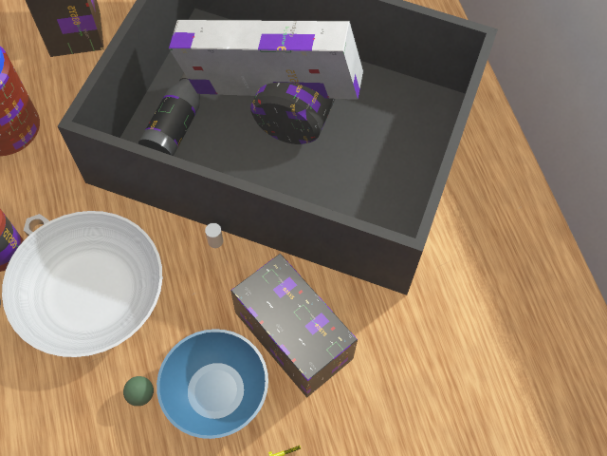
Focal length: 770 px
**Question:** The box seen at x=293, y=324 — depth?
A: 464 millimeters B: 774 millimeters C: 278 millimeters
**Answer:** B

**Question:** Camera distance of the bowl seen at x=212, y=384?
A: 813 millimeters B: 423 millimeters
**Answer:** A

**Question:** How far away from the viewer does the point at x=191, y=145 sit?
A: 656 millimeters B: 942 millimeters C: 1353 millimeters
**Answer:** B

**Question:** Report the depth value at the point at x=119, y=278.
A: 420 millimeters B: 864 millimeters
**Answer:** B

